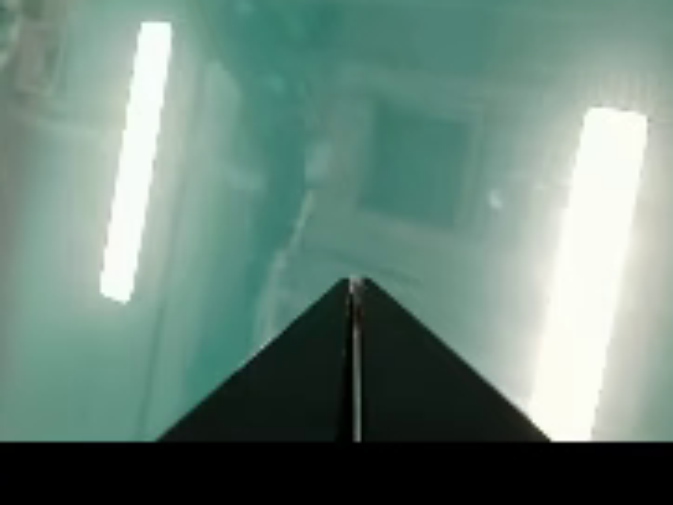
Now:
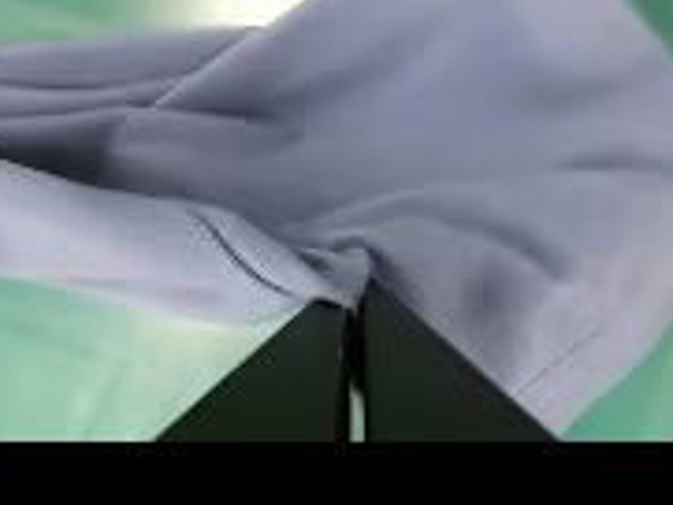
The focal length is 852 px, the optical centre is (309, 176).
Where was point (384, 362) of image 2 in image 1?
on the gripper
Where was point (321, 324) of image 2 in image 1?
on the gripper
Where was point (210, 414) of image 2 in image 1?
on the gripper
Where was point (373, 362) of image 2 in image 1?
on the gripper
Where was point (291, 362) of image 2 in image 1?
on the gripper
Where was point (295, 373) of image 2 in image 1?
on the gripper
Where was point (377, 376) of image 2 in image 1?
on the gripper
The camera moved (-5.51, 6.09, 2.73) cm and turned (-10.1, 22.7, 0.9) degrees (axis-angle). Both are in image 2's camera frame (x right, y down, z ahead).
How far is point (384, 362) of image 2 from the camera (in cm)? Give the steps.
In image 1: it moves with the camera, so can't triangulate
Depth by eye ~ 13.0 cm
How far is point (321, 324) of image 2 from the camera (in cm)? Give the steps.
In image 1: it moves with the camera, so can't triangulate
Depth by eye ~ 14.4 cm
